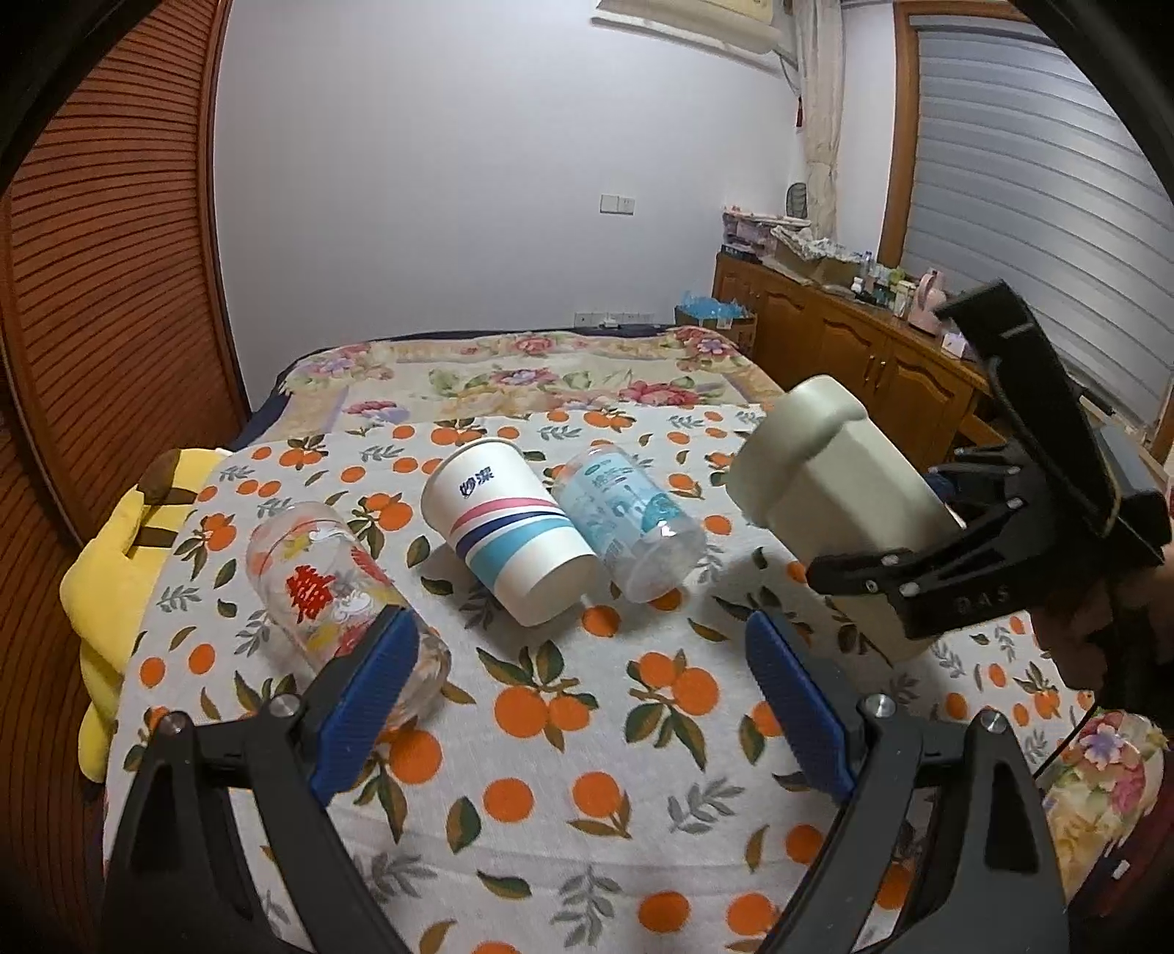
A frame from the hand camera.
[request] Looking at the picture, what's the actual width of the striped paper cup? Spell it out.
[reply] Five centimetres
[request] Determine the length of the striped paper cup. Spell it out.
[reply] Ten centimetres
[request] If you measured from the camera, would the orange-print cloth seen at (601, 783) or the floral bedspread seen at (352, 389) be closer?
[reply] The orange-print cloth
